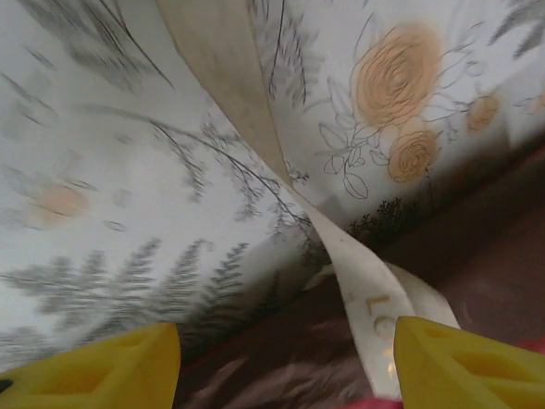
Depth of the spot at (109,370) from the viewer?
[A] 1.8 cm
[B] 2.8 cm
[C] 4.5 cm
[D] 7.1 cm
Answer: [D]
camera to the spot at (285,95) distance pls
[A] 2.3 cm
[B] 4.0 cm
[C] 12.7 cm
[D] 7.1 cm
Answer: [C]
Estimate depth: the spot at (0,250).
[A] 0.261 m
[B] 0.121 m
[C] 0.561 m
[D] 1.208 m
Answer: [B]
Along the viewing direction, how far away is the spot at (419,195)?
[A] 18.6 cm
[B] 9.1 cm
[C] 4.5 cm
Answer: [A]
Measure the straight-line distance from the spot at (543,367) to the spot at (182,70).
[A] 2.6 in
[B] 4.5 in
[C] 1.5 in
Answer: [B]
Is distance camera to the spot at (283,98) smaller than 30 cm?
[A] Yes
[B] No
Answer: [A]
